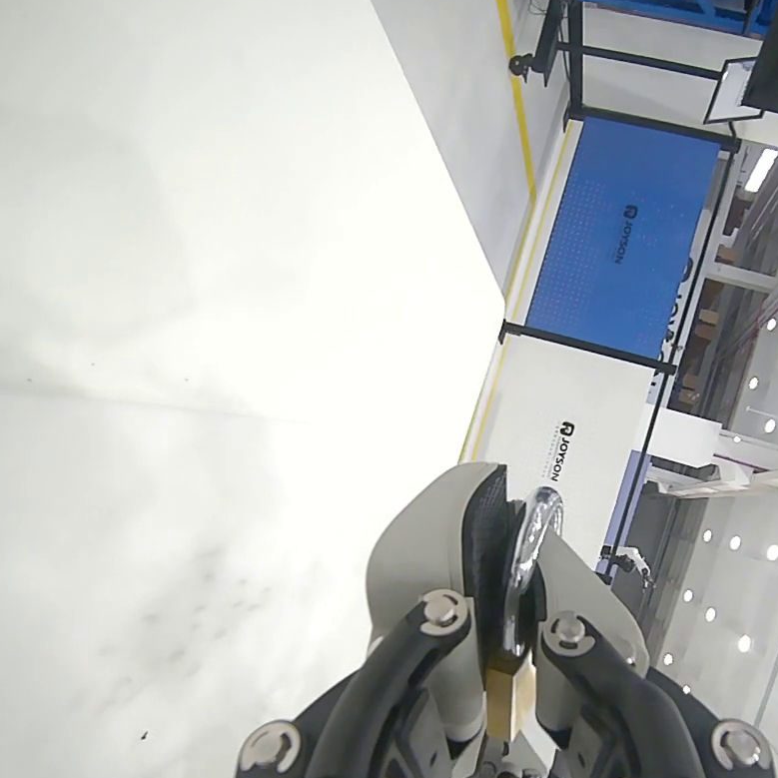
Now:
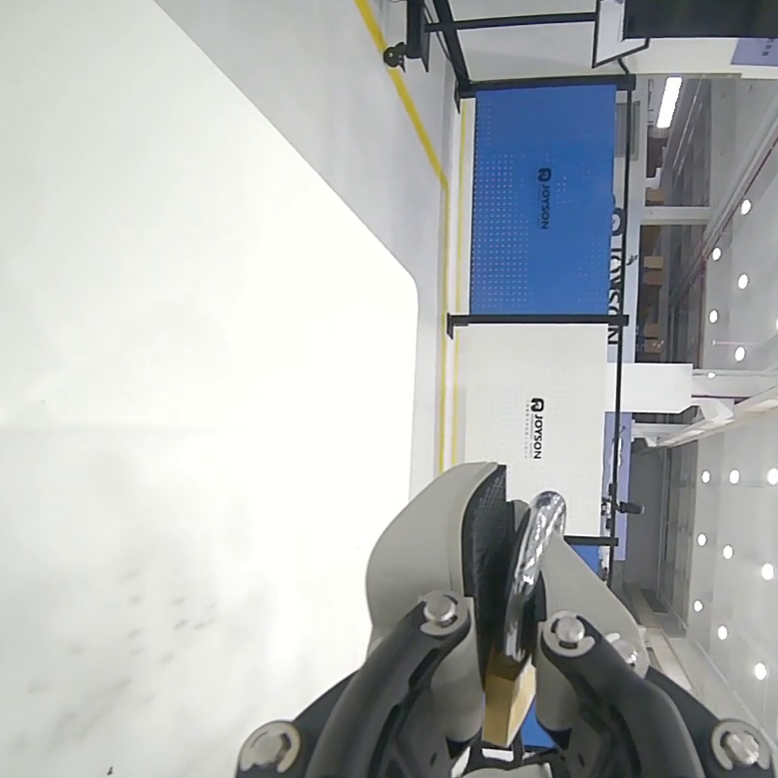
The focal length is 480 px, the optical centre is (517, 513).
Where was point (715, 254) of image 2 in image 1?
[770, 324]
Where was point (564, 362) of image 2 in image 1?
[602, 393]
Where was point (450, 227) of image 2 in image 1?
[527, 237]
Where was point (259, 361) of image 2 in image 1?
[371, 369]
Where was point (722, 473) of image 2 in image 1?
[724, 537]
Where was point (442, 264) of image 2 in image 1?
[512, 271]
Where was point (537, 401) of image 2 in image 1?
[568, 426]
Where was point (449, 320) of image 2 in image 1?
[504, 326]
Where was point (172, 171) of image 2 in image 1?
[354, 186]
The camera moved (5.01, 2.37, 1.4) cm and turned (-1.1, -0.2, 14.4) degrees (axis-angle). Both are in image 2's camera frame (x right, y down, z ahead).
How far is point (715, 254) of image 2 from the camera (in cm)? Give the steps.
Match in image 1: (770, 324)
Lens distortion: small
With the camera's turn undone = (770, 324) rotated by (1.1, 0.2, -14.4) degrees = (718, 255)
Disparity in x = 718 - 715 = 3 px, too small to triangulate
Depth: about 708.2 cm
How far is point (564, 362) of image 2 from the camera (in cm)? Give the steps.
Match in image 1: (602, 393)
Lens distortion: small
With the camera's turn undone = (602, 393) rotated by (1.1, 0.2, -14.4) degrees = (570, 365)
Disparity in x = 570 - 564 = 6 px, too small to triangulate
Depth: about 317.4 cm
